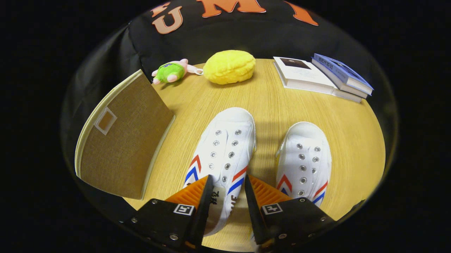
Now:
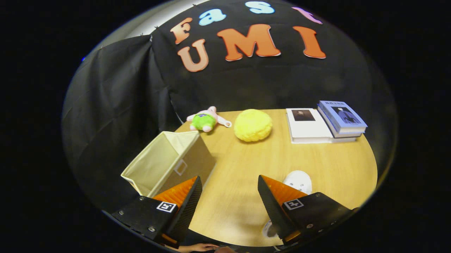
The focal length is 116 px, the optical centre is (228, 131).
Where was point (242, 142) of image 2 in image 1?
[215, 87]
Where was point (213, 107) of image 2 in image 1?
[184, 59]
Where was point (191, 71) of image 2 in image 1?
[163, 33]
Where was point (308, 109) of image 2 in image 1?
[300, 60]
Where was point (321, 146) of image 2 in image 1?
[325, 96]
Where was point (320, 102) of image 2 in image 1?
[315, 55]
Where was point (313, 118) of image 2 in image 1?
[308, 67]
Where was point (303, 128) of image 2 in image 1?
[297, 72]
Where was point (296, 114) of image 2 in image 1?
[286, 61]
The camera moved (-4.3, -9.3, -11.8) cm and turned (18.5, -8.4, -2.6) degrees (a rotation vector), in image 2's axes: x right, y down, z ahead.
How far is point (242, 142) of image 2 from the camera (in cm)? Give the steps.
Match in image 1: (215, 87)
Lens distortion: too large to triangulate
Depth by eye ≈ 47.4 cm
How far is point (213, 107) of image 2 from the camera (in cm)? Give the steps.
Match in image 1: (184, 59)
Lens distortion: too large to triangulate
Depth by eye ≈ 77.0 cm
